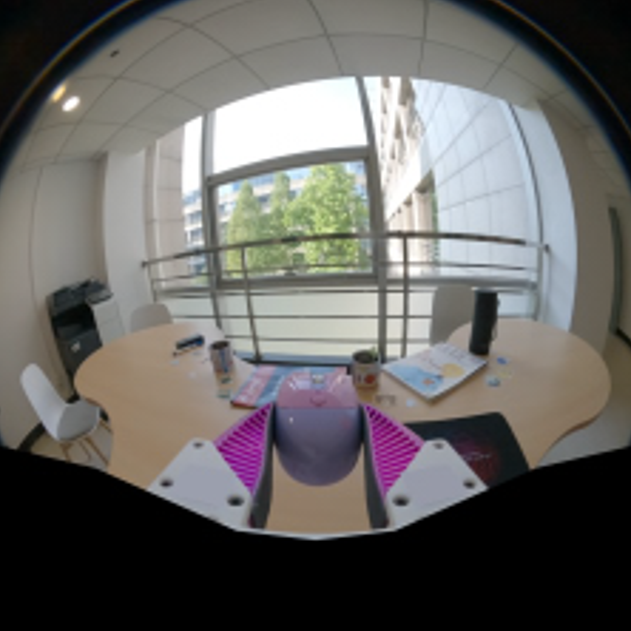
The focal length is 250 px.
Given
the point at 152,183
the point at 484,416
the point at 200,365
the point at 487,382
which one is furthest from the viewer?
the point at 152,183

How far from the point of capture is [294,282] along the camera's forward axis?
2.05 metres

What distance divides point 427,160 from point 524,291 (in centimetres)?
145.6

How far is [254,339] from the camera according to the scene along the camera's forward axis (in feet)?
7.33

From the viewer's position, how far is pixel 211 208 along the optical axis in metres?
2.04

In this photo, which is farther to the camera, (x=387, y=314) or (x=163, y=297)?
(x=163, y=297)

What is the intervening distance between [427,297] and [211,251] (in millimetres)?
1899

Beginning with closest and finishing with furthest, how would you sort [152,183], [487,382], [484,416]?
[484,416] → [487,382] → [152,183]

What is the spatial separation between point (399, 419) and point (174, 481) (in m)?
0.50

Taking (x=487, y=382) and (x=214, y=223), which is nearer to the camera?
(x=487, y=382)

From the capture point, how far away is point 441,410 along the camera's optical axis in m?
0.48

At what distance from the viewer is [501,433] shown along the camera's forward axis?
35.5cm

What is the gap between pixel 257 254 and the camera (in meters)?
2.04

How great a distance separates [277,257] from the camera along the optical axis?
79.11 inches

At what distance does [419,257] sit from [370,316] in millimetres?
601

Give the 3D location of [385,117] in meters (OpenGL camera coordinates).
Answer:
(0.657, 1.866, -1.709)

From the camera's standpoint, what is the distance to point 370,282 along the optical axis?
1.90 m

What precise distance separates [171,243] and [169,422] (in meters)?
2.44

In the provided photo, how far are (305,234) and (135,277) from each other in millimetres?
1917

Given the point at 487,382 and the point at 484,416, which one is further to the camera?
the point at 487,382

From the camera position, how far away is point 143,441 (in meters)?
0.41

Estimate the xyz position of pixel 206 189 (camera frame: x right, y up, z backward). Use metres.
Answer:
(-1.032, 1.191, -1.959)

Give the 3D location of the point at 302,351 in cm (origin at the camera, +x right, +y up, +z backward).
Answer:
(-11.3, -31.2, -217.9)
